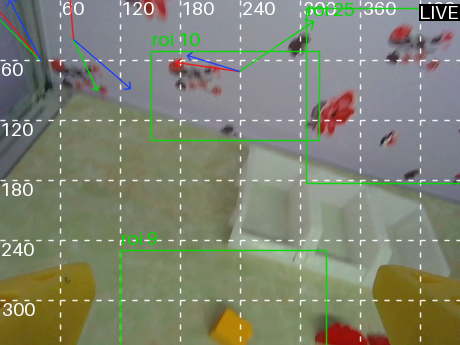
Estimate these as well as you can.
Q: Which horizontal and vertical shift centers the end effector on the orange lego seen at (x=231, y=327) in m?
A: Left by 0.002m, down by 0.266m.
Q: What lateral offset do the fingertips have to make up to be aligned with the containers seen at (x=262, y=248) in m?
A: Right by 0.043m.
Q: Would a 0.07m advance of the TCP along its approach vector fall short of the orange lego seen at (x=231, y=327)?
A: Yes.
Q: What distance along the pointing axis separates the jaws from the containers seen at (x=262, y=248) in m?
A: 0.247m.
